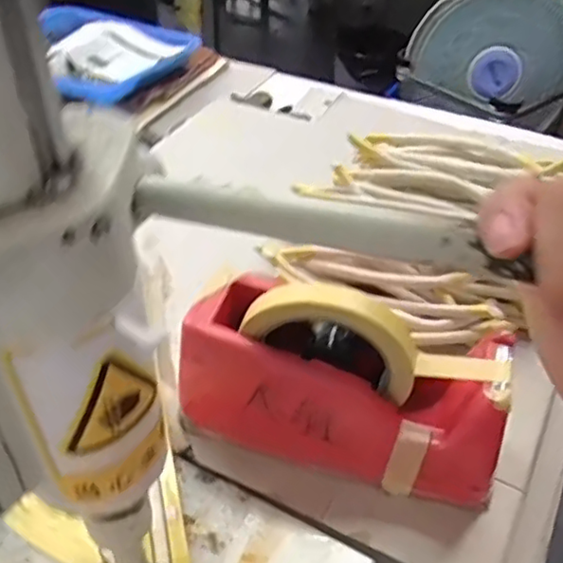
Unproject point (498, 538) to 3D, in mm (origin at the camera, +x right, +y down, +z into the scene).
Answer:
(129, 153, 388)

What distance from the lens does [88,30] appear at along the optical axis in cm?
92.9

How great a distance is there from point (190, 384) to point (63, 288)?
239 millimetres

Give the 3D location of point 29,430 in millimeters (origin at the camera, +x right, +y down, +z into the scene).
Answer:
(-82, 48, 206)

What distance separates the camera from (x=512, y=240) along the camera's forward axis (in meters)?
0.195

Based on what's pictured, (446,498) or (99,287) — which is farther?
(446,498)

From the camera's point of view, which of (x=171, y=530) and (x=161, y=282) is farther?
(x=161, y=282)

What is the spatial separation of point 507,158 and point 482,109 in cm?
106.3

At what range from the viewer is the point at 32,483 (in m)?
0.222

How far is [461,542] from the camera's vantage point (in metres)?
0.385

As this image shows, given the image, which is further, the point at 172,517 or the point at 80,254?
the point at 172,517

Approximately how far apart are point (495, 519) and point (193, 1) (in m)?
2.010

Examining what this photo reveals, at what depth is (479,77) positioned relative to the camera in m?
1.698

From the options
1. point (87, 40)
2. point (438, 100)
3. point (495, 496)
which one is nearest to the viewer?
point (495, 496)

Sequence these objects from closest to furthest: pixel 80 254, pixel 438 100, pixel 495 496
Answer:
pixel 80 254
pixel 495 496
pixel 438 100

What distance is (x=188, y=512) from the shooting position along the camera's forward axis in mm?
390

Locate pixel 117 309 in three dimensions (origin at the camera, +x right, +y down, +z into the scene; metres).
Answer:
(-0.048, 0.008, 0.189)

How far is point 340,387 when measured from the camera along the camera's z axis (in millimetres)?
371

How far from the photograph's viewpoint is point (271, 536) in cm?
38.1

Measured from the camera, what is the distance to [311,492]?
1.319 ft

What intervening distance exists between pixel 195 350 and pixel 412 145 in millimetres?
316

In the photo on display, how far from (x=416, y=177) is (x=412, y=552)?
30.7cm

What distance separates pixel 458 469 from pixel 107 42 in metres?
0.782
